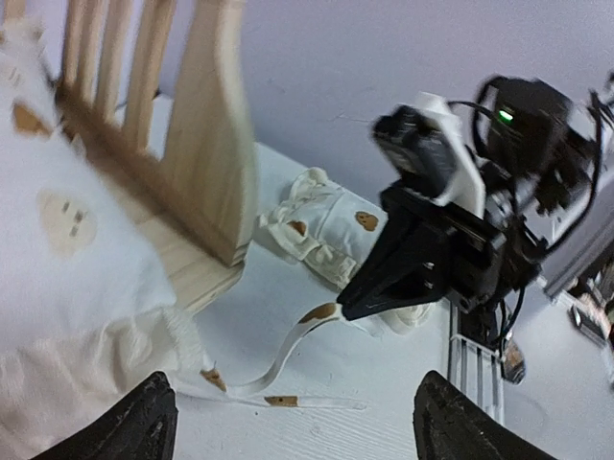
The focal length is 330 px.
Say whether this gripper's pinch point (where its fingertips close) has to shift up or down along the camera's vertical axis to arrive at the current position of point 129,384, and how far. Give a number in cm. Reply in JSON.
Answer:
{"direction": "down", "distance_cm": 3.9}

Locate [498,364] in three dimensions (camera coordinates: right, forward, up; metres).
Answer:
(0.287, 0.382, -0.201)

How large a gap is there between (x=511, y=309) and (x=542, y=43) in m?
0.465

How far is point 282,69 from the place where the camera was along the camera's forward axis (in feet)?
1.931

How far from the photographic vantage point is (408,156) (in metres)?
0.161

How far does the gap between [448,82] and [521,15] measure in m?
0.192

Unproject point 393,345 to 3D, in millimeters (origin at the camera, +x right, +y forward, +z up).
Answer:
(115, 369, -146)

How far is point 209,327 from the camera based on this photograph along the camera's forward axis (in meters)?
0.308

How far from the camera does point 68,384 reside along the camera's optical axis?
13.3 centimetres

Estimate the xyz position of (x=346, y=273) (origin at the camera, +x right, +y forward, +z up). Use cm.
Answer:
(5.9, 40.0, -6.0)

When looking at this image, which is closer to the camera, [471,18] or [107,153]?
[107,153]

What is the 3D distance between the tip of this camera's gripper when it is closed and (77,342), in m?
0.124

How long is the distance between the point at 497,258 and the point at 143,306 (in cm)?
21.6

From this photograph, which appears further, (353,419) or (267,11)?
(267,11)

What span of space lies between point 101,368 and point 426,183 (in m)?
0.210

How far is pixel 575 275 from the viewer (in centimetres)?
53.3

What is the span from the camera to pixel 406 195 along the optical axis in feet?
0.740

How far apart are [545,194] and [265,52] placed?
54.8 centimetres

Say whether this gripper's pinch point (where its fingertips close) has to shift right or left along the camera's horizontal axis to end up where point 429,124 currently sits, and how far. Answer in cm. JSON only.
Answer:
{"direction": "right", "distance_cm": 6.7}

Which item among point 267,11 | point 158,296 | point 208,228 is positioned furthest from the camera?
point 267,11

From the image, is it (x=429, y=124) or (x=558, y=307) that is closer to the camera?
(x=429, y=124)

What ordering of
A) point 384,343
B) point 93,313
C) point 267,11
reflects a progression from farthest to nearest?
point 267,11
point 384,343
point 93,313

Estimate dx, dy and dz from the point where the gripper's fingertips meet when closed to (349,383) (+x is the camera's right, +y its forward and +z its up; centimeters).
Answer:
(5.4, 21.7, -11.2)

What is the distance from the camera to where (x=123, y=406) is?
67mm

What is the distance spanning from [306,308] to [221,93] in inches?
10.23

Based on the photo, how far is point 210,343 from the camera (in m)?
0.294

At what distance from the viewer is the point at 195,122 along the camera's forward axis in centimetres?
21.2
